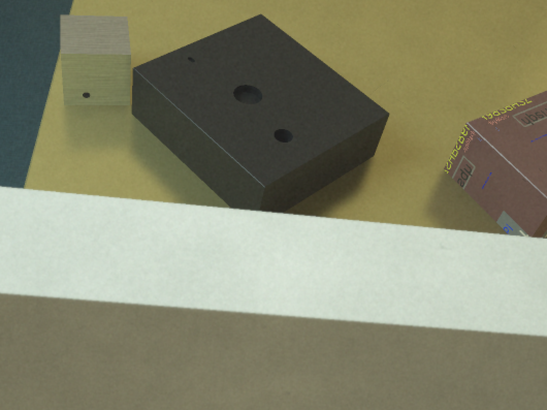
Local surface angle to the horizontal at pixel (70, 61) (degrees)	90
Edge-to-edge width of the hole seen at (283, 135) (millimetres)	19
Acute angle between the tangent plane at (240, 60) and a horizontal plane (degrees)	0
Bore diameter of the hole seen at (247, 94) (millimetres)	29
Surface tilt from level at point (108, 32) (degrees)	0
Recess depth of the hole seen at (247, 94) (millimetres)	9
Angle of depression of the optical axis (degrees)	48
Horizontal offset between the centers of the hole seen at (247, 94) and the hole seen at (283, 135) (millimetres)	64
